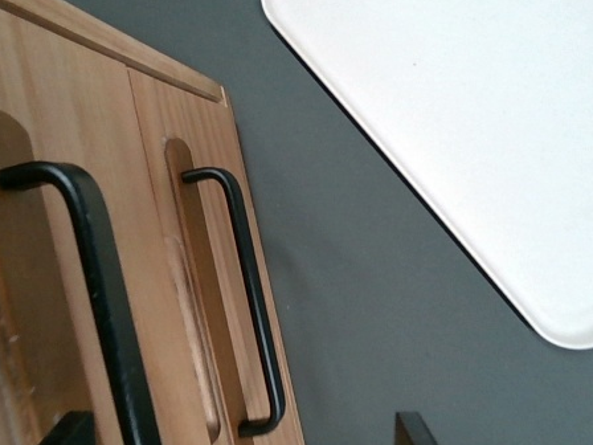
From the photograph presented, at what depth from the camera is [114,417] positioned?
18.5 centimetres

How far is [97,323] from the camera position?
6.00 inches

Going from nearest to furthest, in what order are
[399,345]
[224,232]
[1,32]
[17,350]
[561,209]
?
1. [17,350]
2. [1,32]
3. [224,232]
4. [561,209]
5. [399,345]

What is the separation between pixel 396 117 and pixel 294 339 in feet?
0.663

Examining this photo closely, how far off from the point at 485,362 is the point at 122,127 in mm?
322

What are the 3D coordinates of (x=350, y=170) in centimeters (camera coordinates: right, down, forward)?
(4.3, -4.2, 41.6)

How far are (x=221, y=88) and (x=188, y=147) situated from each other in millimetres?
123

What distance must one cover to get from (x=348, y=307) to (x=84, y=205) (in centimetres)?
30.2

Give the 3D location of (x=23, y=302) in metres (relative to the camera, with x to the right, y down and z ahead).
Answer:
(-0.086, 0.025, 0.154)

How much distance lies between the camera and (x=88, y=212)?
15.3cm

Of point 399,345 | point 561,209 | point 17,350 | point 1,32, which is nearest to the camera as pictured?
point 17,350

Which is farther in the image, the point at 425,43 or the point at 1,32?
the point at 425,43

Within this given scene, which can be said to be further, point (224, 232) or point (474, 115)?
point (474, 115)

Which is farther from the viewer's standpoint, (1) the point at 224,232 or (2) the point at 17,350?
(1) the point at 224,232

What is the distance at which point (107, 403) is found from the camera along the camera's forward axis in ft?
0.604

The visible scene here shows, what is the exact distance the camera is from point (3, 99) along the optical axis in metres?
0.167

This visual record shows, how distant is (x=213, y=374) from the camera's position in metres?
0.288

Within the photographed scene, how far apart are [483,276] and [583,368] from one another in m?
0.100

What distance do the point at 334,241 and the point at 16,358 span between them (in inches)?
11.86

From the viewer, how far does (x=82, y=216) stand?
15.3 cm

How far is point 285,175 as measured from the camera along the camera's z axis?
0.428m

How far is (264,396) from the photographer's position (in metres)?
0.360

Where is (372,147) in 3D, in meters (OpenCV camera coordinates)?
(0.060, -0.059, 0.411)
